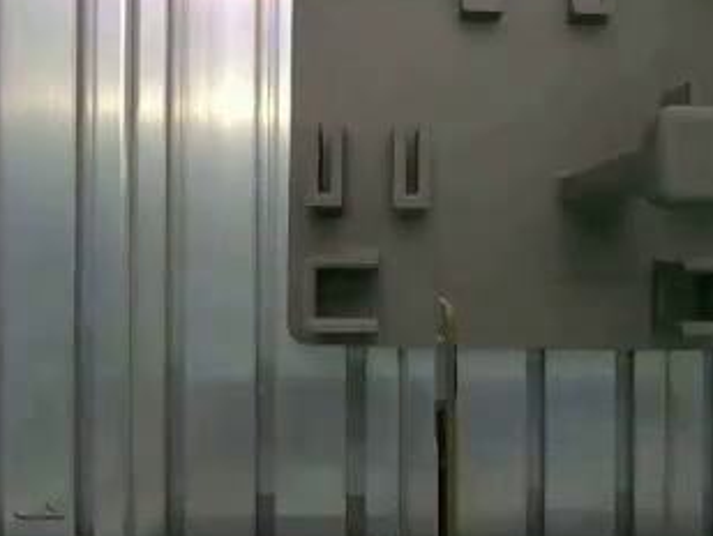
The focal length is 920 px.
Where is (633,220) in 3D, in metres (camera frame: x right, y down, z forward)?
(0.121, -0.021, 0.395)

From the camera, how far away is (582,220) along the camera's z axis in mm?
395

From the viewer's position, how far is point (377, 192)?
0.397 metres

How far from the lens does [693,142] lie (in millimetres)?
257

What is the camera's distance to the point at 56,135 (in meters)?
0.406

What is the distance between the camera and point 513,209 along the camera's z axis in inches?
15.60

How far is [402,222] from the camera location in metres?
0.397

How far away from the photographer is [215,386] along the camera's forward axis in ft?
1.331

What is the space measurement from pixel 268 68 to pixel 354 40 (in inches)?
1.57

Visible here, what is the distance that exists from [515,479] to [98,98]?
249 mm

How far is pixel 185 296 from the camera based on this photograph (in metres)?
0.406

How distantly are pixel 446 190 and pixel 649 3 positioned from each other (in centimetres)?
12.2

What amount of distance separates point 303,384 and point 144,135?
0.130 metres

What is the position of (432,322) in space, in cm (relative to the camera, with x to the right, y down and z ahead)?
(3.3, 2.3, 39.7)

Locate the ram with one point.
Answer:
(444, 419)
